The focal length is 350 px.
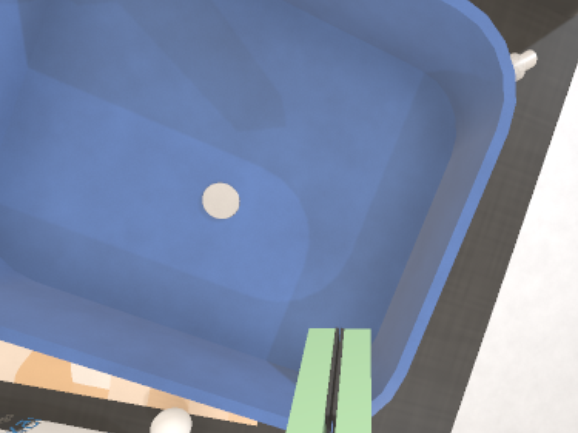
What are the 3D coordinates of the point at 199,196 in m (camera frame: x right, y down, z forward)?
(-0.055, -0.011, 0.261)

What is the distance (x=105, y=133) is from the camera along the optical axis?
0.883 feet

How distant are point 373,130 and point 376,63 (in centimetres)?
4.5

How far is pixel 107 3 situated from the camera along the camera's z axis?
0.273 meters

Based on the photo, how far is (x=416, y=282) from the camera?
0.663 feet

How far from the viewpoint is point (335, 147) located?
25.3cm

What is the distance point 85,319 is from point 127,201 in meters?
0.080

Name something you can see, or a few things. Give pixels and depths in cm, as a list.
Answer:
- bin (153,96): 26.7 cm
- coin (221,201): 25.7 cm

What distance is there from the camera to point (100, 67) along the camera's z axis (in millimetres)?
271

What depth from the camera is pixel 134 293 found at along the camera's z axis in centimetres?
26.2

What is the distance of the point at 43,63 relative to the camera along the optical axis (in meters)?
0.275

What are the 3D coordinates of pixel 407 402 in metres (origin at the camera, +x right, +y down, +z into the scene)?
(0.093, 0.145, 0.240)

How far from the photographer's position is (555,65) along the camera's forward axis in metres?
0.244
